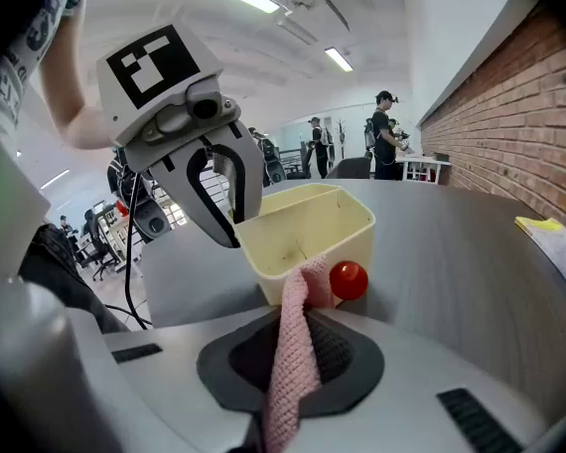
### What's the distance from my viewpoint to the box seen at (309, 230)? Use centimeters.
17.5

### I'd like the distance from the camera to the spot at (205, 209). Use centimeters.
11.6

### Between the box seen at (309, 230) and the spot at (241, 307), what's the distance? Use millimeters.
124

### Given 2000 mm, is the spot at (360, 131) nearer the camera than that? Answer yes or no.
no

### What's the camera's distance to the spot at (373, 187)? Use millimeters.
486

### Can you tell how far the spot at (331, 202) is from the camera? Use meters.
0.172

